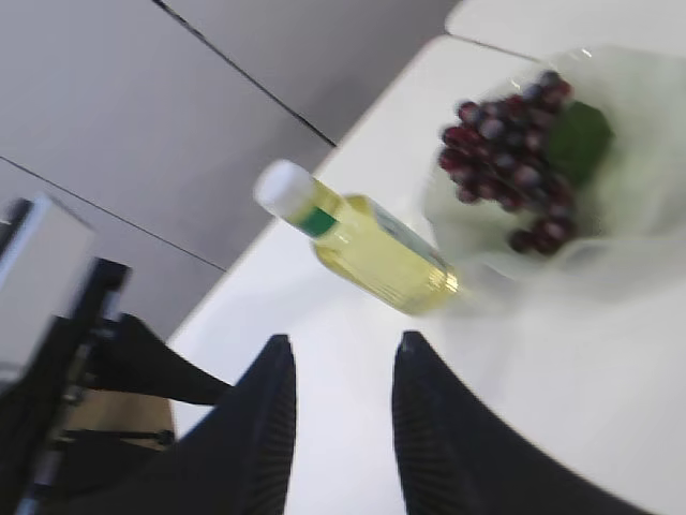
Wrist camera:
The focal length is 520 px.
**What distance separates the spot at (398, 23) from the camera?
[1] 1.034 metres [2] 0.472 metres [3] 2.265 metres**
[1] 1.034 metres

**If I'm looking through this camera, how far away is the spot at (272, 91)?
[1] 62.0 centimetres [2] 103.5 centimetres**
[2] 103.5 centimetres

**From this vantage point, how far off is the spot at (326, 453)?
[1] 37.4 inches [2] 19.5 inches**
[2] 19.5 inches

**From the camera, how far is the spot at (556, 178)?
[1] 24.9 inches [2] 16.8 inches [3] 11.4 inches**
[2] 16.8 inches

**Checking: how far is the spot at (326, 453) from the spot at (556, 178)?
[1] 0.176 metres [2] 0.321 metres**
[2] 0.321 metres

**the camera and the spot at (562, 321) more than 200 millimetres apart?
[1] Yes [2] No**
[1] Yes

